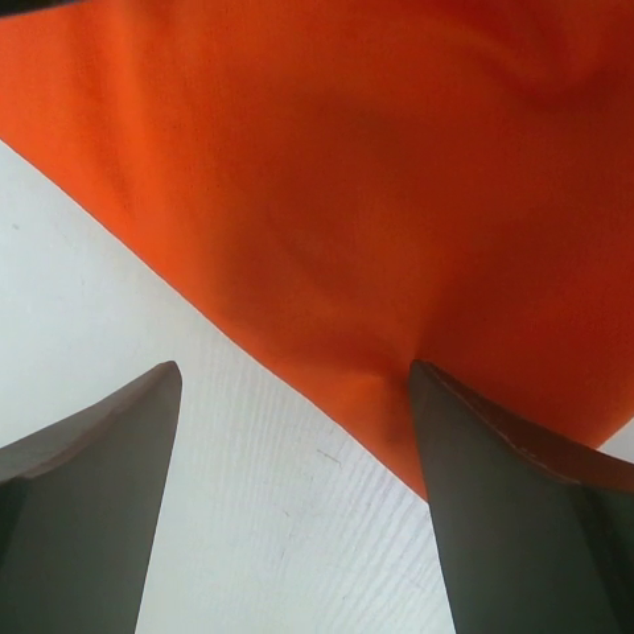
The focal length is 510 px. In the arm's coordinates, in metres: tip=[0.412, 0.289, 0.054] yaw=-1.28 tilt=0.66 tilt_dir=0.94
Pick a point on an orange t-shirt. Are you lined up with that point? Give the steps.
Orange t-shirt: at (399, 172)
Where the gripper would land if lowered straight down: (315, 351)
Offset right in the image ≈ 0.023 m
Offset up in the image ≈ 0.055 m
Image right, in the arm's axes = (cos(yaw), sin(yaw)) = (cos(-1.28), sin(-1.28)) = (0.287, -0.958)
Image up, in the arm's axes = (-sin(yaw), cos(yaw)) = (0.958, 0.287)
Move = offset right · image right + offset up · image up = 0.023 · (0.287, -0.958) + 0.055 · (0.958, 0.287) = (0.059, -0.006) m
Target = tip + move = (0.412, 0.289) + (0.059, -0.006) = (0.471, 0.283) m
Length of the move = √(0.059² + (-0.006)²) = 0.059 m
Lined up (within 0.02 m)? 0.059 ≥ 0.02, so no
